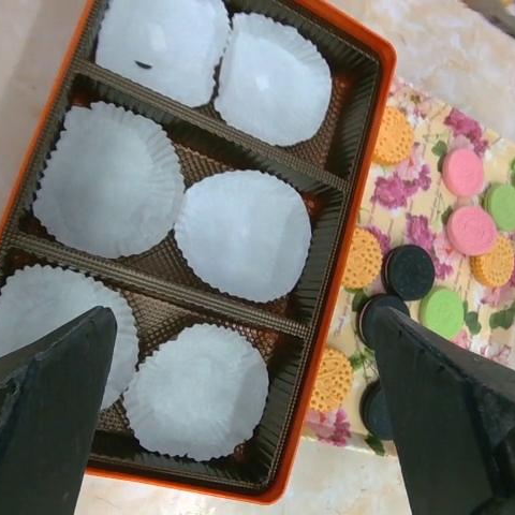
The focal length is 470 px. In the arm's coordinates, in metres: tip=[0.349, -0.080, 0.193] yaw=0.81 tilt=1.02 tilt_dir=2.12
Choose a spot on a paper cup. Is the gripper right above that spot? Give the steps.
Paper cup: pixel (194, 399)
Where the gripper would land: (142, 310)
Offset right in the image ≈ 0.037 m
Offset up in the image ≈ -0.060 m
Image right, in the arm's axes = (cos(yaw), sin(yaw)) = (cos(0.81), sin(0.81)) = (0.689, 0.724)
Image up, in the arm's axes = (-sin(yaw), cos(yaw)) = (-0.724, 0.689)
Move = offset right × image right + offset up × image up = 0.037 × (0.689, 0.724) + (-0.060) × (-0.724, 0.689) = (0.069, -0.015) m
New position = tip + move = (0.349, -0.080) + (0.069, -0.015) = (0.418, -0.095) m
Distance to move = √(0.069² + (-0.015)²) = 0.071 m
Lined up (within 0.02 m)? 0.071 ≥ 0.02, so no
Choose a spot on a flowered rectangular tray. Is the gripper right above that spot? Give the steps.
Flowered rectangular tray: pixel (409, 204)
Where the gripper would land: (142, 310)
Offset right in the image ≈ 0.224 m
Offset up in the image ≈ 0.089 m
Image right, in the arm's axes = (cos(yaw), sin(yaw)) = (cos(0.81), sin(0.81)) = (0.689, 0.724)
Image up, in the arm's axes = (-sin(yaw), cos(yaw)) = (-0.724, 0.689)
Move = offset right × image right + offset up × image up = 0.224 × (0.689, 0.724) + 0.089 × (-0.724, 0.689) = (0.090, 0.223) m
New position = tip + move = (0.349, -0.080) + (0.090, 0.223) = (0.439, 0.143) m
Distance to move = √(0.090² + 0.223²) = 0.240 m
Lined up (within 0.02 m)? 0.240 ≥ 0.02, so no
